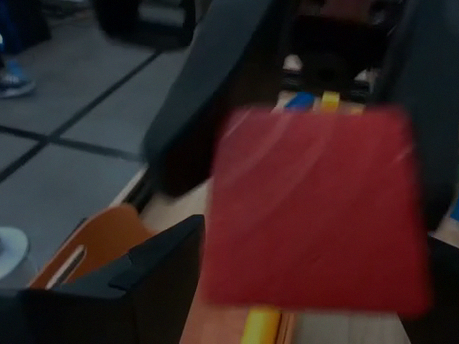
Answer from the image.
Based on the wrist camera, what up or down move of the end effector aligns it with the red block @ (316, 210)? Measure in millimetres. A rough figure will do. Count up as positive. 35
